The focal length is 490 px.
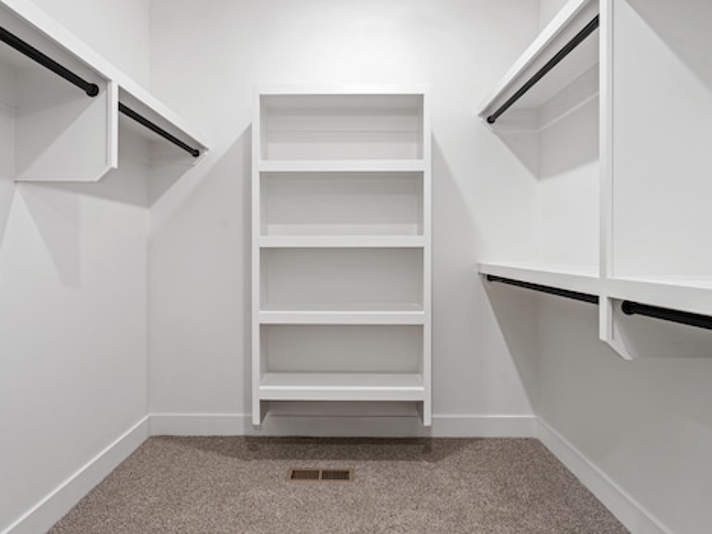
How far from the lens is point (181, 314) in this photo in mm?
2569

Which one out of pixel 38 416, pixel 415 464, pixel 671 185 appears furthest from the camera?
pixel 415 464

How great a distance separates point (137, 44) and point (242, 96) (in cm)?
56

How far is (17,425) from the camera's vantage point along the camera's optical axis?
1.54m

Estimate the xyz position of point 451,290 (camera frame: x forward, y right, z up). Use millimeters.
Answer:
(2573, 502, -123)

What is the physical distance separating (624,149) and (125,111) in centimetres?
165

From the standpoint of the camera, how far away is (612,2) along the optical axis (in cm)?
124

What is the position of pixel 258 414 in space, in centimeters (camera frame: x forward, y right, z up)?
(218, -44, -66)

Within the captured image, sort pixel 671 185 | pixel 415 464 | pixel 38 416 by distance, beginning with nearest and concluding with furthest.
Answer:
pixel 671 185, pixel 38 416, pixel 415 464

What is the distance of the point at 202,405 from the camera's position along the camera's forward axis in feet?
8.46

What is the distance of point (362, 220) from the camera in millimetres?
2532

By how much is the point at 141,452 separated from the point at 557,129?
2529 mm

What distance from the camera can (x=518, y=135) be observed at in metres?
2.55

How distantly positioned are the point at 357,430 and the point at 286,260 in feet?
3.18

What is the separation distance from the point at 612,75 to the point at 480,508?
1536 millimetres

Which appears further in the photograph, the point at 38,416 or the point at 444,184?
the point at 444,184

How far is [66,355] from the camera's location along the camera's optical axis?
1.80 metres

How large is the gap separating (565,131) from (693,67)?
980 millimetres

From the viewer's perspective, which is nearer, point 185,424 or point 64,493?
point 64,493

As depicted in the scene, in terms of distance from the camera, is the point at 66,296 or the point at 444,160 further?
the point at 444,160

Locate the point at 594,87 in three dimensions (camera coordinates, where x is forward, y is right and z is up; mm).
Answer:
(1932, 940, 712)

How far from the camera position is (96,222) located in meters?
2.02

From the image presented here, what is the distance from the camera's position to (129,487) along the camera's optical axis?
6.51ft
